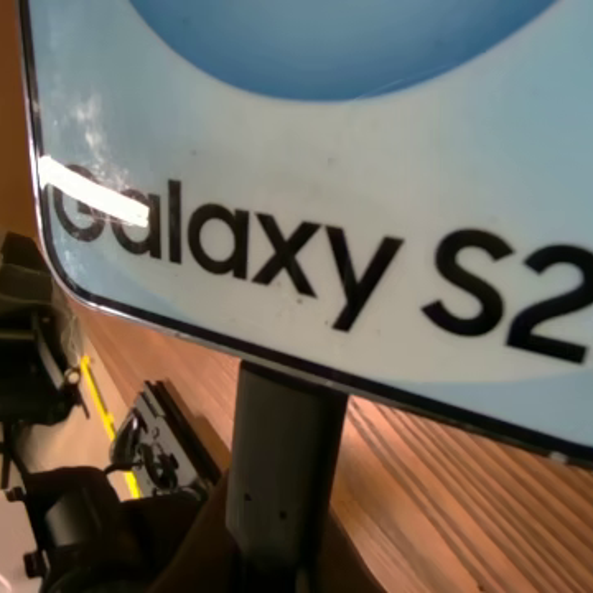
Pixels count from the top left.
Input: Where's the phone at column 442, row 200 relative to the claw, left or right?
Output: right
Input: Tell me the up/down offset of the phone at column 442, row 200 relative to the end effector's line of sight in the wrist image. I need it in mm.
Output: 60 millimeters up
